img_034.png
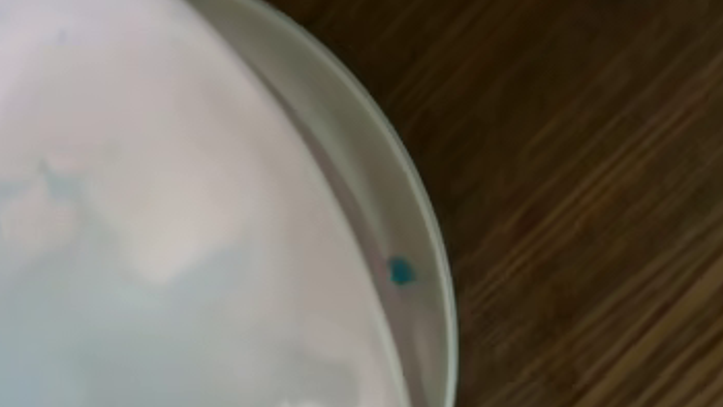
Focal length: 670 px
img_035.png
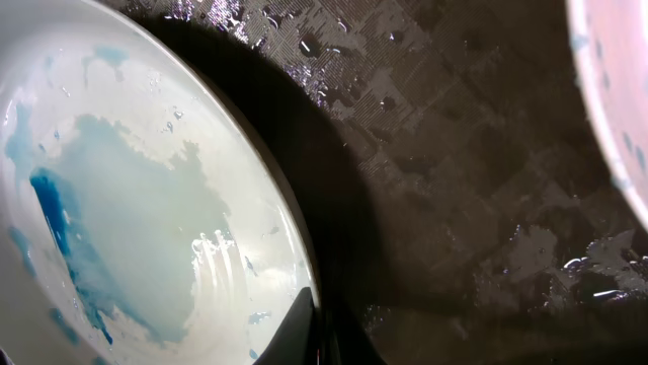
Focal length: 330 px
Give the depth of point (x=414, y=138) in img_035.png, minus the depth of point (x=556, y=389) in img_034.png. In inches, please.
-3.0 in

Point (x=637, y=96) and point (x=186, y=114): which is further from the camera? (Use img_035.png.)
Point (x=186, y=114)

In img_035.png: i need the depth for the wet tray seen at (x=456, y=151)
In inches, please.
3.1 in

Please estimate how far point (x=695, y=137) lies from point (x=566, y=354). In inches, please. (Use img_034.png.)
2.3 in

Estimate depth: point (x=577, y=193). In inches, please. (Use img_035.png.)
2.9 in

